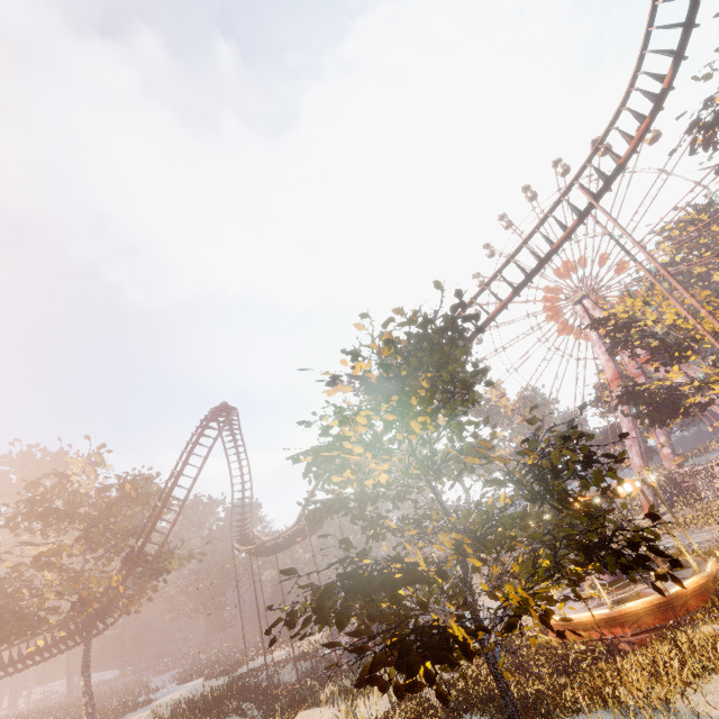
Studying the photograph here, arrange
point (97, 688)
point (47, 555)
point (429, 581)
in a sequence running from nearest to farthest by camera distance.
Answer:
point (429, 581) → point (47, 555) → point (97, 688)

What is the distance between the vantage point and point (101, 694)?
50.2 metres

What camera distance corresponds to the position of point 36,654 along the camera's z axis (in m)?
29.0

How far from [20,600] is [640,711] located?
37.5 m

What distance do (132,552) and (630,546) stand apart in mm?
34864

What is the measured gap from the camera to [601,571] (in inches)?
166

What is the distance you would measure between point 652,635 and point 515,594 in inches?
521

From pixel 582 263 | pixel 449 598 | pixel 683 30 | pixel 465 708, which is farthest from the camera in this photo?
pixel 582 263

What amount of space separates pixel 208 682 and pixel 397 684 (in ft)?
152

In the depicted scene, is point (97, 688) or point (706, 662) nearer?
point (706, 662)

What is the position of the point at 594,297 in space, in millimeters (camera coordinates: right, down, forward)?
(32325, -8563, 49375)

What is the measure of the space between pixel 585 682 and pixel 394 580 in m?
10.5

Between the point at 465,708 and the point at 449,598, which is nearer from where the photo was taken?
the point at 449,598

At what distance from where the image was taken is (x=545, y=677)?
13.5 meters

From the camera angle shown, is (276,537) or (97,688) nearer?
(276,537)

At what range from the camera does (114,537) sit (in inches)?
1328

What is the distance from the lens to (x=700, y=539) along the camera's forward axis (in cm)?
2677

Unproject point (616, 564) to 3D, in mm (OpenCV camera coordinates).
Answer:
(2985, 2384, 4180)

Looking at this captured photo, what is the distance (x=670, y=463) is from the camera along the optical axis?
4622 centimetres

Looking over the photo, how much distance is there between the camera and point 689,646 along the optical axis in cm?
845

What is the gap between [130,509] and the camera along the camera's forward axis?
1260 inches

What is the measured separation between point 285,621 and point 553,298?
59.5 meters

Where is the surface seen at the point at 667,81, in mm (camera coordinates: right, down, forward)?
(13276, -11970, 15477)
